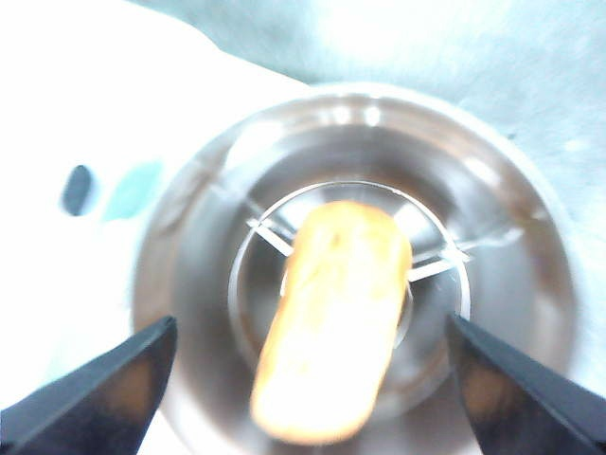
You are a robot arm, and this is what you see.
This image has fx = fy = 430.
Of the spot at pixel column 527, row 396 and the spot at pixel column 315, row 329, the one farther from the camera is the spot at pixel column 315, row 329.
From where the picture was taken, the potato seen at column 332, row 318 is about 0.15 metres away.
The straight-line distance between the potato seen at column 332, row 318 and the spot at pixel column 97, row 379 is 0.08 metres.
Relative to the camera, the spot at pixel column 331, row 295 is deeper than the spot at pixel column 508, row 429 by 0.06 metres.
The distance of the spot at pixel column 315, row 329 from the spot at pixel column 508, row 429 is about 0.07 metres.
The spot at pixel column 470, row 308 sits 0.20 metres from the camera.
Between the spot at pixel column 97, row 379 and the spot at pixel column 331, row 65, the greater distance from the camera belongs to the spot at pixel column 331, row 65.
